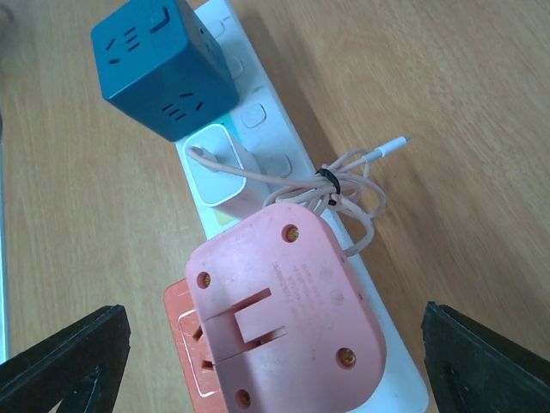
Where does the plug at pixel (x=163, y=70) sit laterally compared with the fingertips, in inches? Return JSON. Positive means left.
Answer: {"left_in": 2.3}
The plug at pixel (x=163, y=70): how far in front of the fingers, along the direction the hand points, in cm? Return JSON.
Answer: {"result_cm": 12.0}
